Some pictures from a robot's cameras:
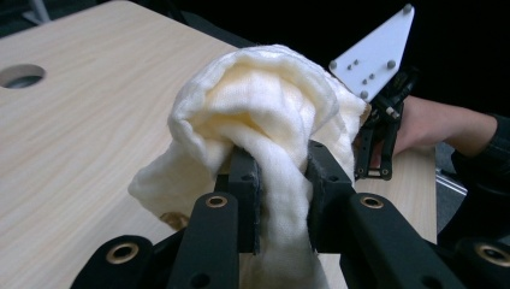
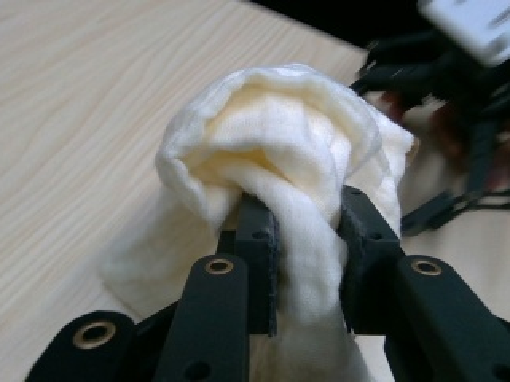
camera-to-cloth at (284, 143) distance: 8.8 cm
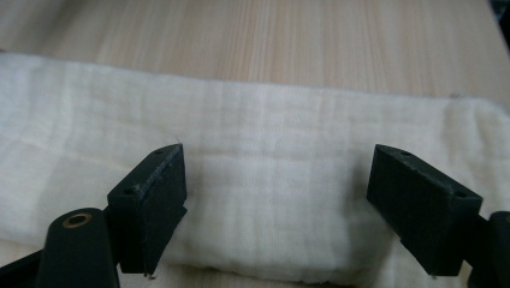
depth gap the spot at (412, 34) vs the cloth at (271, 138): 2.9 cm
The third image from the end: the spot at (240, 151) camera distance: 9.6 cm
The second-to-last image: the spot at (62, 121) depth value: 23.9 cm
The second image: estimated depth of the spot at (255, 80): 9.6 cm
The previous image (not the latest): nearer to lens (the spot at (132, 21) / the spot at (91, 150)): the spot at (91, 150)
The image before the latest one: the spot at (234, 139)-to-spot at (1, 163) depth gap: 12.3 cm
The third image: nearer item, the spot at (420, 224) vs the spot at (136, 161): the spot at (420, 224)
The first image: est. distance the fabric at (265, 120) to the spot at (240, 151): 1.5 cm
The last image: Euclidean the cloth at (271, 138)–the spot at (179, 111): 4.6 cm
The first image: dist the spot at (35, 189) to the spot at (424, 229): 39.4 cm
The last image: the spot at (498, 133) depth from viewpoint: 12.5 cm
